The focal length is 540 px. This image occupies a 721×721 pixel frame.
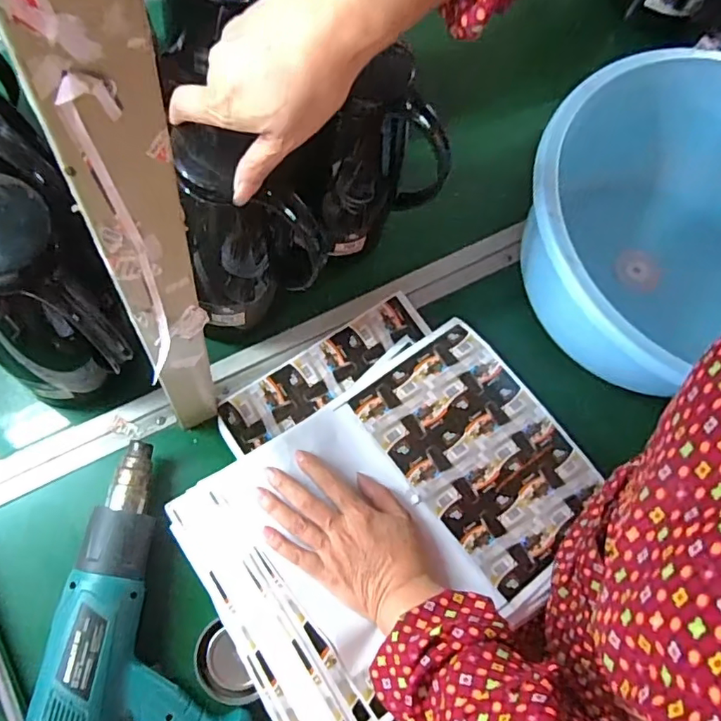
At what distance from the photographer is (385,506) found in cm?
50.1

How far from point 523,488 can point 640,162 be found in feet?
1.452

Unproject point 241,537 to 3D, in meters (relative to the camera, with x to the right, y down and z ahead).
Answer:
(-0.107, 0.159, 0.455)

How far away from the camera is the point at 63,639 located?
0.379 m

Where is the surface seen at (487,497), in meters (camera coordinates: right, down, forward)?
(0.120, 0.139, 0.547)

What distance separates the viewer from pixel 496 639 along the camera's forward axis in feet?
1.208

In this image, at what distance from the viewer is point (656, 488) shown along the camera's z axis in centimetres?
31.2

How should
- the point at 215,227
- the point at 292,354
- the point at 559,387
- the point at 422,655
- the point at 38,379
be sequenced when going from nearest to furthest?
the point at 422,655 < the point at 38,379 < the point at 215,227 < the point at 292,354 < the point at 559,387

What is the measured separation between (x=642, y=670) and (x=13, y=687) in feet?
1.513

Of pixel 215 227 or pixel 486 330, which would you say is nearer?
pixel 215 227

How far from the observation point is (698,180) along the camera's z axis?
0.754 m

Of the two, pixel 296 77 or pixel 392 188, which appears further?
pixel 392 188

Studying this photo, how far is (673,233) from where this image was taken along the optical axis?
78.8 cm

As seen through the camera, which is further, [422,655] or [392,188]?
[392,188]

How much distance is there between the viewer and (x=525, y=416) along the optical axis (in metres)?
0.587

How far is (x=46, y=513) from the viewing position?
471 mm

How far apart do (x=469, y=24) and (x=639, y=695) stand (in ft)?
1.138

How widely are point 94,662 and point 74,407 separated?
248 millimetres

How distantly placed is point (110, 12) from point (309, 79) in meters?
0.204

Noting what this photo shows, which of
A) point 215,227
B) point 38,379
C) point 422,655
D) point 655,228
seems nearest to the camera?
point 422,655

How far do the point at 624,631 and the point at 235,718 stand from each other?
330 mm

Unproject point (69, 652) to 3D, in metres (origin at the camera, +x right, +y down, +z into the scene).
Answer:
(-0.231, 0.233, 0.375)

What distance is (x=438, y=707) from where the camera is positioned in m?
0.350
